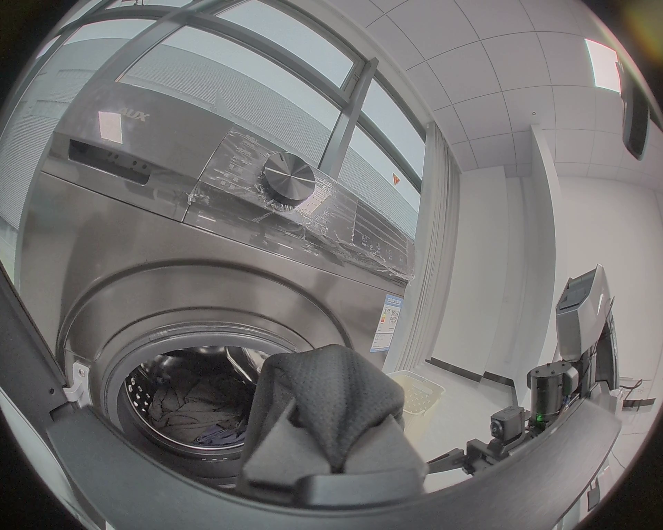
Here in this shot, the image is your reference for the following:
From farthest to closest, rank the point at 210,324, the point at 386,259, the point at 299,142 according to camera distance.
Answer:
1. the point at 299,142
2. the point at 386,259
3. the point at 210,324

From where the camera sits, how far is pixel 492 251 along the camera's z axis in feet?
5.80

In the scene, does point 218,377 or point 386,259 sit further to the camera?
point 218,377

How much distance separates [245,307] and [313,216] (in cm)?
12.5

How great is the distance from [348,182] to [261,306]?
1.16 m

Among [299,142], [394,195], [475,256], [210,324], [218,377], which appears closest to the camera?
[210,324]

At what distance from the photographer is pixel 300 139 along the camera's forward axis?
3.228 feet

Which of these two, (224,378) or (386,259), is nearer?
(386,259)

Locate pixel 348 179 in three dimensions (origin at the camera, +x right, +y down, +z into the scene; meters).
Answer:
(0.128, -0.576, 1.156)

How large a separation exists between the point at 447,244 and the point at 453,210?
0.57 meters

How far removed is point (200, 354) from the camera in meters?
0.37

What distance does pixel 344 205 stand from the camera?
0.23m

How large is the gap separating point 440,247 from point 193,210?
203.9 cm

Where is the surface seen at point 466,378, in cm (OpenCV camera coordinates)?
(161.9, 135.8, 158.1)

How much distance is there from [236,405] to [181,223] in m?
0.39

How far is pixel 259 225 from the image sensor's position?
0.17 m

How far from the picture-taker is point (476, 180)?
6.751ft

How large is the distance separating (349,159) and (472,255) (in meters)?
1.97

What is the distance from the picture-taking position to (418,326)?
151.9 cm

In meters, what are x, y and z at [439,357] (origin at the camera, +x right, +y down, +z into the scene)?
(1.392, 1.192, 1.911)

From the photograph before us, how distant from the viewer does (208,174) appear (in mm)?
130

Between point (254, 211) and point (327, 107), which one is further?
point (327, 107)

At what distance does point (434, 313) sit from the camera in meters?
1.80
